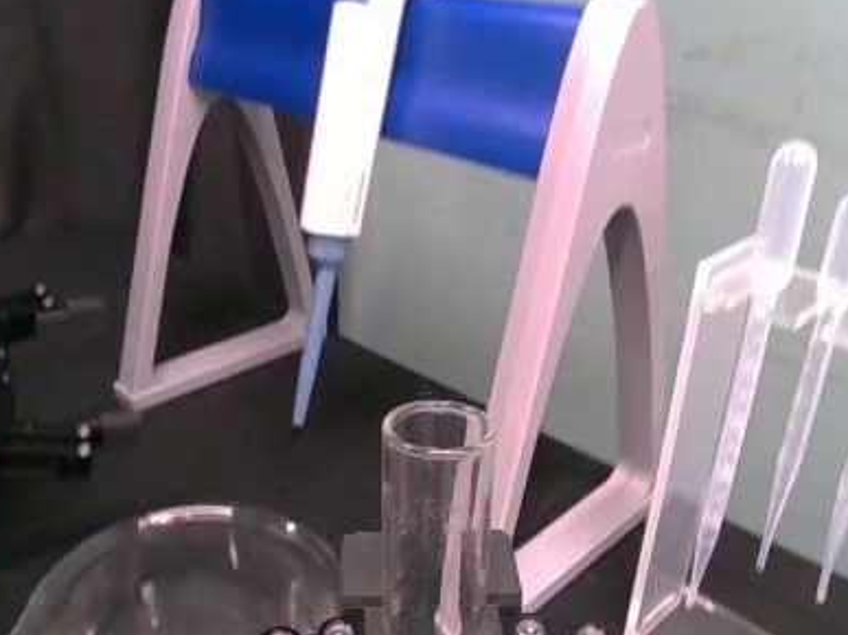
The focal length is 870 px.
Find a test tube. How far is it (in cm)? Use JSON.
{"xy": [432, 550], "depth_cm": 13.7}
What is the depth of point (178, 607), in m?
0.31
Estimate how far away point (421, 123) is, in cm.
38.7
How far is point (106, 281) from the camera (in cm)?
75.2
